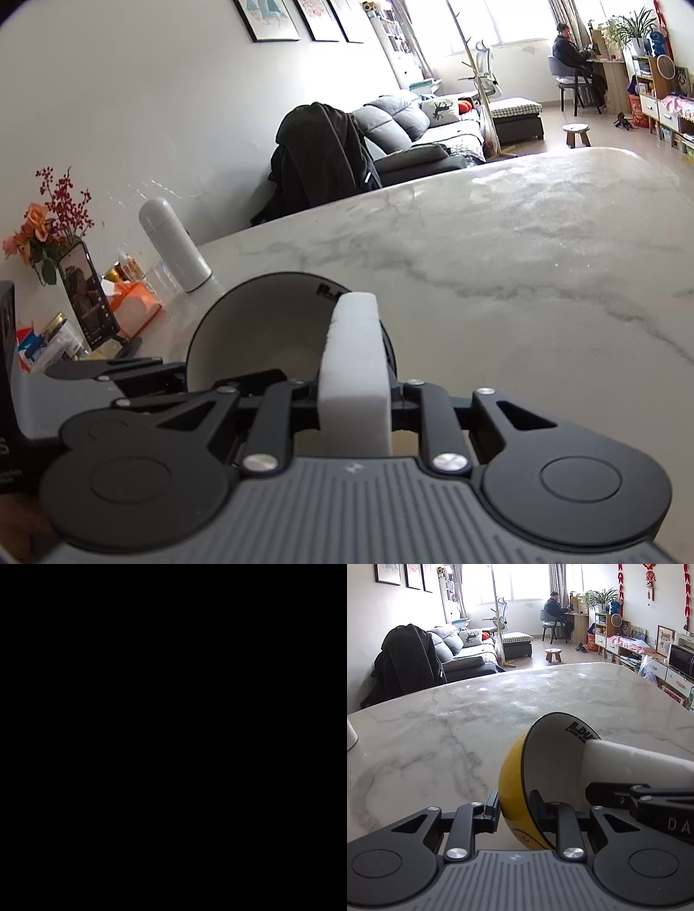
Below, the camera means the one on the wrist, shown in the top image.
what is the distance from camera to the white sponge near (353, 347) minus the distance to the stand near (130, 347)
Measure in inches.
Approximately -13.9 in
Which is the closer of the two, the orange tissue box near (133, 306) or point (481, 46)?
The orange tissue box near (133, 306)
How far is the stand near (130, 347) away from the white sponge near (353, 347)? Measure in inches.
Approximately 21.0 in
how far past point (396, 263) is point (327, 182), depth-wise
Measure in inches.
Approximately 27.9 in
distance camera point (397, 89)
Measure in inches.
Approximately 131.2 in
